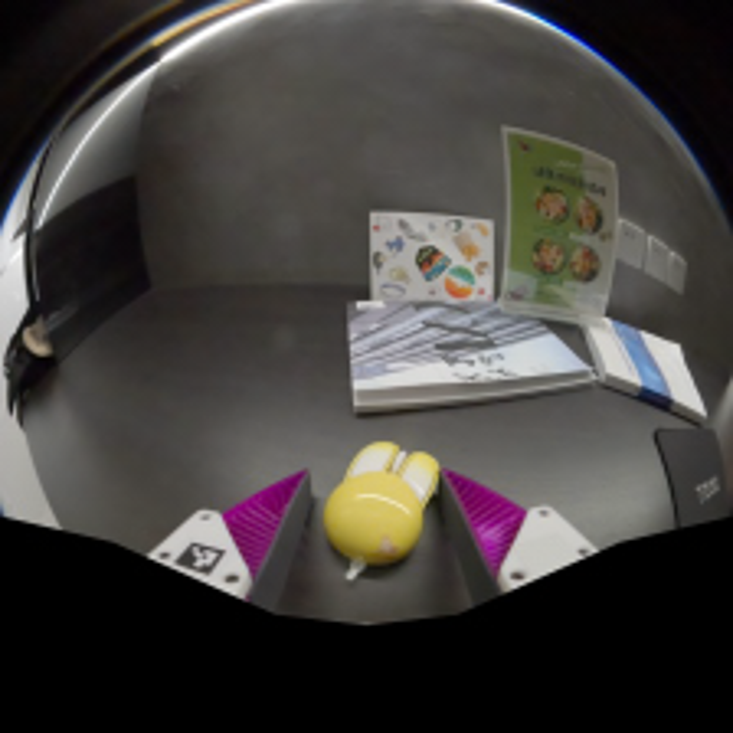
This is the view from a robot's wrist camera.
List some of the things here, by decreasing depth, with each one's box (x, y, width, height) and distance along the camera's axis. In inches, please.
- white card with stickers: [370, 213, 124, 88]; 17.3 in
- thick book: [347, 301, 249, 111]; 12.6 in
- yellow bunny toy: [324, 442, 114, 137]; 5.3 in

